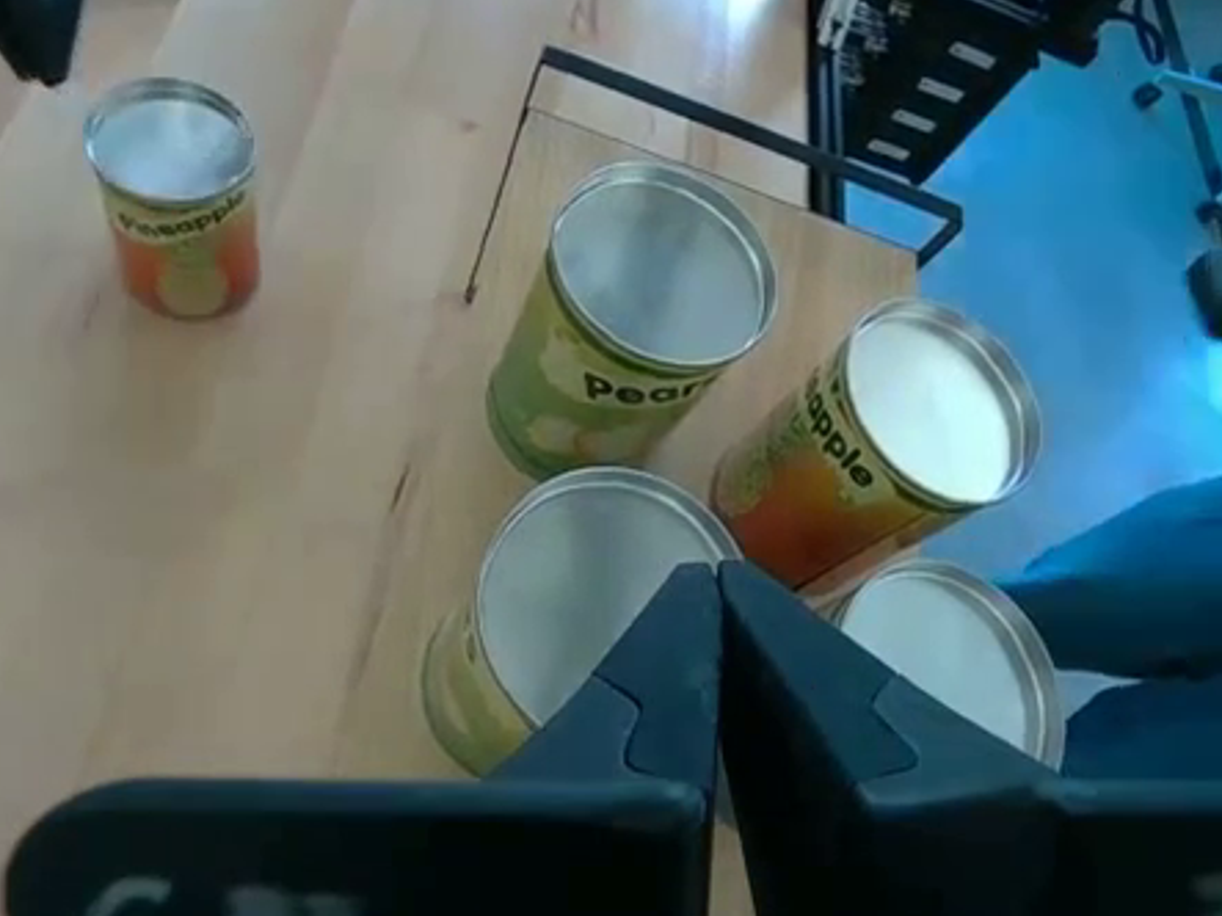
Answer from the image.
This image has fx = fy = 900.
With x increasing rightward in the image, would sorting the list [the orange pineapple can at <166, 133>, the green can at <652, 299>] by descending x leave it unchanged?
No.
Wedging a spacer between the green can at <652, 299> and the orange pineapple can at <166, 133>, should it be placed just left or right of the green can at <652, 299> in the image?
Left.
